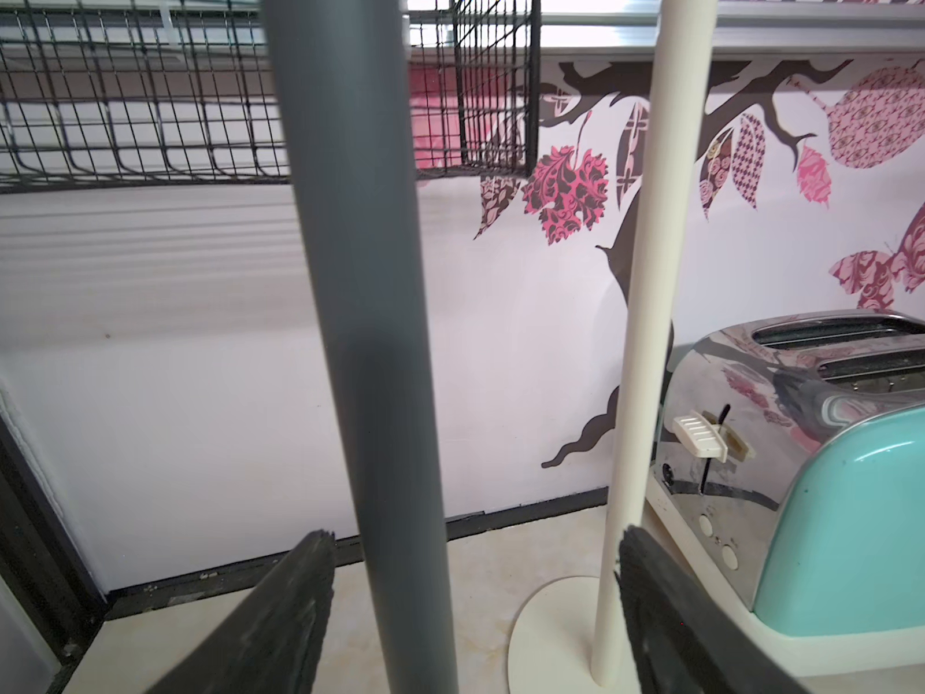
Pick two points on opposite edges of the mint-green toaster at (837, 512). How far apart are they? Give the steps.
True span ~ 23.4 cm
Edges: (837, 313), (837, 634)
Apparent span = 634 - 313 = 321 px
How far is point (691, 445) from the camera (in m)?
0.294
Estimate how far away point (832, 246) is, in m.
0.449
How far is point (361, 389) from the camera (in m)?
0.068
